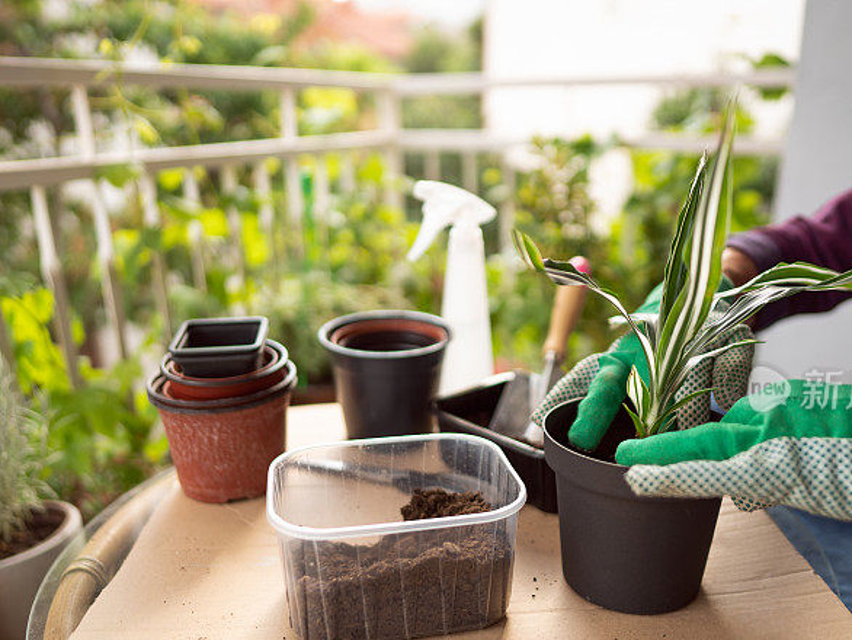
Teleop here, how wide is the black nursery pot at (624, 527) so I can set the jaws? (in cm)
13.4 cm.
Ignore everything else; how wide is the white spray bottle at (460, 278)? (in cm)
6.9 cm.
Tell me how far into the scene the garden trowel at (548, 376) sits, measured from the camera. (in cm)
66.5 cm.
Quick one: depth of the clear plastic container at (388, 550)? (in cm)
45.1 cm.
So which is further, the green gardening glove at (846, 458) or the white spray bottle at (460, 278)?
The white spray bottle.
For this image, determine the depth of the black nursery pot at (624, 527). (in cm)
46.4 cm.
